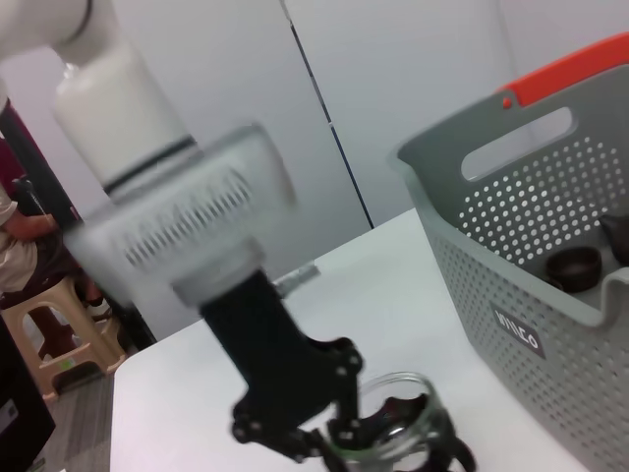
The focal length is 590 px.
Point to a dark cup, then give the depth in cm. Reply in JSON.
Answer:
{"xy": [575, 266], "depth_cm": 55.6}

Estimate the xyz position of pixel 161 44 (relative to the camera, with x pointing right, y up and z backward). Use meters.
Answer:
(-0.213, 0.262, -0.804)

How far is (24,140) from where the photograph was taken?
3.714 feet

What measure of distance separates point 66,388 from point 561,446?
8.175 ft

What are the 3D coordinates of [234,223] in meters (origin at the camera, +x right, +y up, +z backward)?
(-0.043, 0.008, -0.301)

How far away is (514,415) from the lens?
0.451 meters

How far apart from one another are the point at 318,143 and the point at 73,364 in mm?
1948

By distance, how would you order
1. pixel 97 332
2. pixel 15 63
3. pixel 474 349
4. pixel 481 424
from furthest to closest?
pixel 97 332 → pixel 15 63 → pixel 474 349 → pixel 481 424

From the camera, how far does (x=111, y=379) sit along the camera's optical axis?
2.439 meters

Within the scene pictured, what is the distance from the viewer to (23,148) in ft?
3.736

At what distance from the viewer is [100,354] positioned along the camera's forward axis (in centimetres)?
243.8

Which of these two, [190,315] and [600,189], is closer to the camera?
[600,189]

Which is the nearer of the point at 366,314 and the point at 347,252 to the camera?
the point at 366,314

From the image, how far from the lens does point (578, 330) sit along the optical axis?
0.299 m

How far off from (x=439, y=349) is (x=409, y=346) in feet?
0.110

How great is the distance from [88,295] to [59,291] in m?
0.111

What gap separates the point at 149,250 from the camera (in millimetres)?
291

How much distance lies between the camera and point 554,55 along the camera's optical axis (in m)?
0.750
